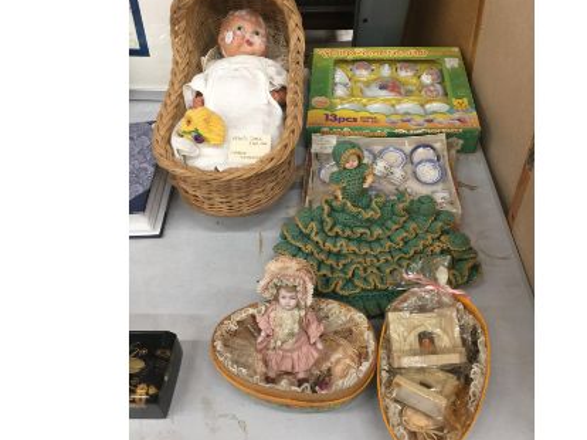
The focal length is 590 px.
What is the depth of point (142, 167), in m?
1.35
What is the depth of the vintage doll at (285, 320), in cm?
101.9
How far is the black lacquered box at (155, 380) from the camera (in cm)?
99.2
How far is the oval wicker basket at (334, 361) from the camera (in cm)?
96.7
